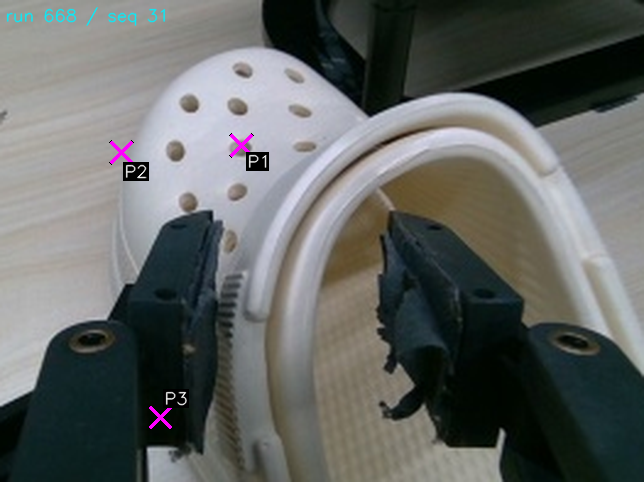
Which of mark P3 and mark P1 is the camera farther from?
Mark P1.

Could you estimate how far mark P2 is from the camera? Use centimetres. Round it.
Around 26 cm.

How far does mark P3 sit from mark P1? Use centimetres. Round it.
The distance is about 11 cm.

